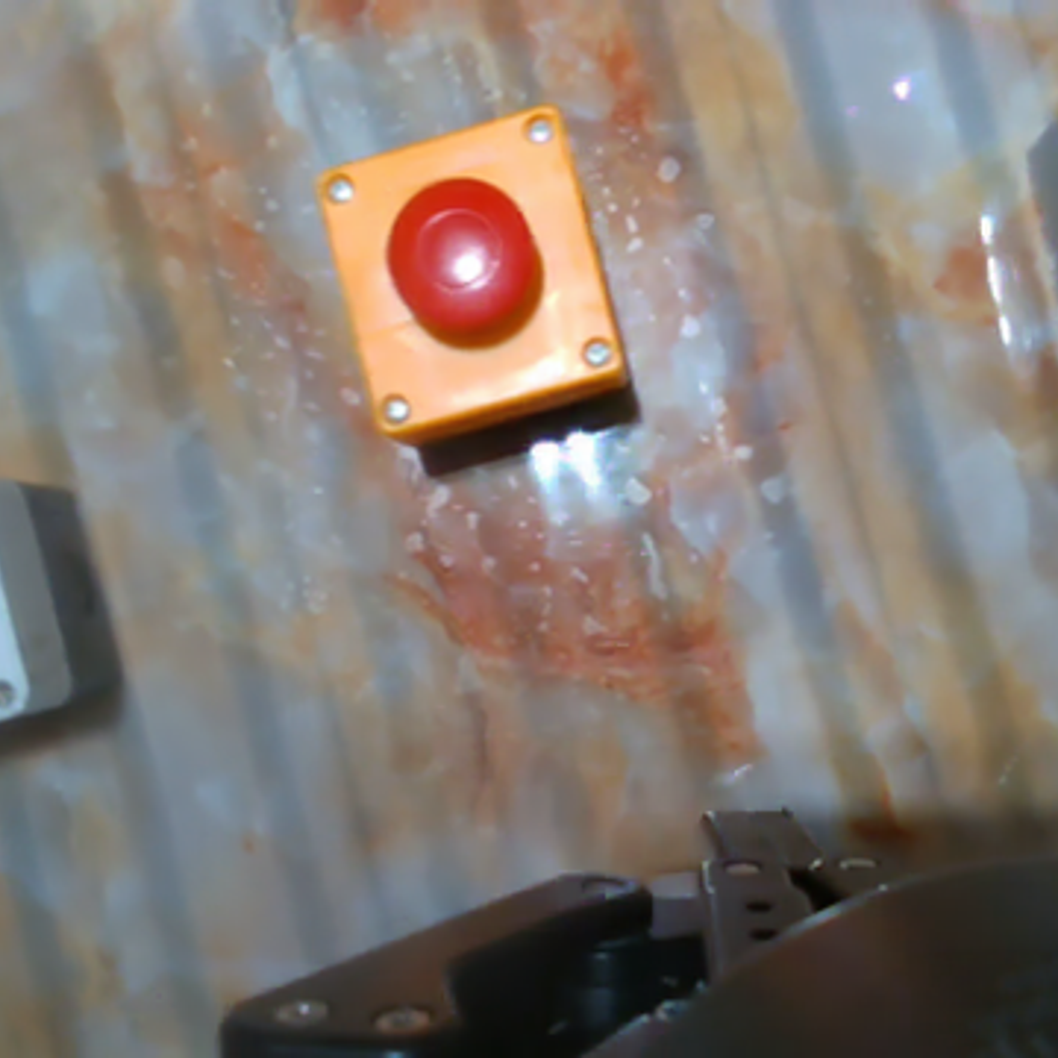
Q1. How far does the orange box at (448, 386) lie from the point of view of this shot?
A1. 37.2 cm

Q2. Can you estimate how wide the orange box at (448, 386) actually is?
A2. 7.1 cm

